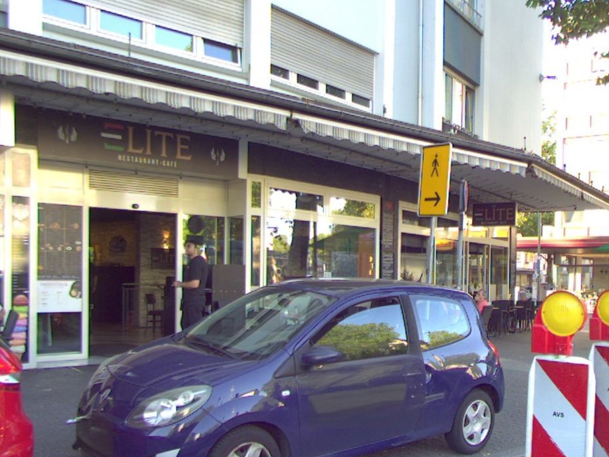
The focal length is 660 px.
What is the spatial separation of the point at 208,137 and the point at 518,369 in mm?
6060

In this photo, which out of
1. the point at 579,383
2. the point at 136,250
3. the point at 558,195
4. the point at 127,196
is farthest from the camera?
the point at 558,195

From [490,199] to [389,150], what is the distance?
6.06 metres

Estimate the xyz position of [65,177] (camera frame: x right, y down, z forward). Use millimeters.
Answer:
(-3452, -687, 10230)

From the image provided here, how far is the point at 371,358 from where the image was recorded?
4.88m

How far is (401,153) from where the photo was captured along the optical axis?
12152 millimetres

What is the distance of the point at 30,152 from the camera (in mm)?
9303

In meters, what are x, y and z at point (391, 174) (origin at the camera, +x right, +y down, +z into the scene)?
(1.84, -1.09, 13.94)

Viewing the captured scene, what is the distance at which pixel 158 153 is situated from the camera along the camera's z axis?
403 inches

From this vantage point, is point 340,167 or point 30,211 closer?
point 30,211

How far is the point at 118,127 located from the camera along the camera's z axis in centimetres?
995

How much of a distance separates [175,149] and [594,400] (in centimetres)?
690

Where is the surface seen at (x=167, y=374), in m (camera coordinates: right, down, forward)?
(-0.89, 0.92, 4.38)

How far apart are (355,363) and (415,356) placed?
62cm

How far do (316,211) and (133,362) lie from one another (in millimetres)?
7714

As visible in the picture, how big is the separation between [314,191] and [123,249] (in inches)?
334

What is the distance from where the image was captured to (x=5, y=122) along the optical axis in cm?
912

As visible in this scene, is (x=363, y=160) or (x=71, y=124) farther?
(x=363, y=160)

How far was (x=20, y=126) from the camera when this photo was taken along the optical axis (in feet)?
30.3

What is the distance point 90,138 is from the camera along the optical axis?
968 centimetres

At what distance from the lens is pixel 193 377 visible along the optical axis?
14.0 ft

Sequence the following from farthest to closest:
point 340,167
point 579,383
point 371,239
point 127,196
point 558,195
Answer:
point 558,195, point 371,239, point 340,167, point 127,196, point 579,383

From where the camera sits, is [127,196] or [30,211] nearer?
[30,211]
